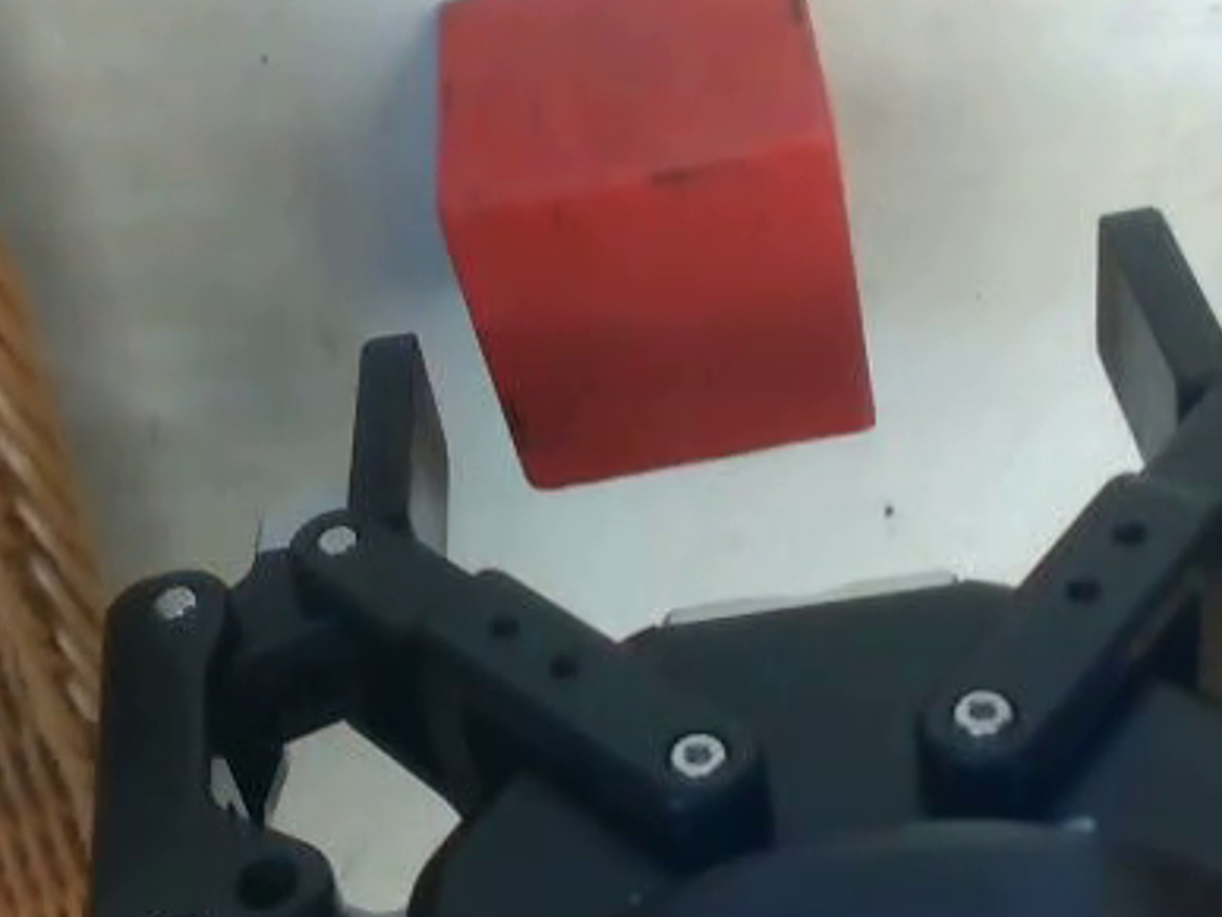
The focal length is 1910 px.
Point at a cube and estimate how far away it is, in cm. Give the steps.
Pixel: (653, 209)
Edge pixels: (447, 252), (842, 172)
Size in pixels = sqrt((842 - 447)**2 + (252 - 172)**2) = 403 px
Physical size ~ 4.9 cm
Depth = focal length * physical size / size in pixels = 1910 * 4.9 / 403 = 23.2 cm
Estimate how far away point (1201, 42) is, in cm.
27.5
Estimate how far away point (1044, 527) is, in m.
0.345
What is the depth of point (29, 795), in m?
0.369
